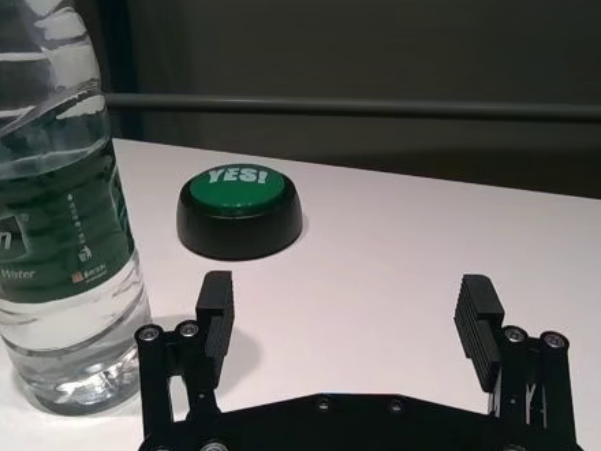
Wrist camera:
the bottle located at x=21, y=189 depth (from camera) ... 0.190 meters
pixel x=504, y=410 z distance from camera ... 0.124 meters
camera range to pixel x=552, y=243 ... 0.370 meters
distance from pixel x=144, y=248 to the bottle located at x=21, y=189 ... 0.184 meters
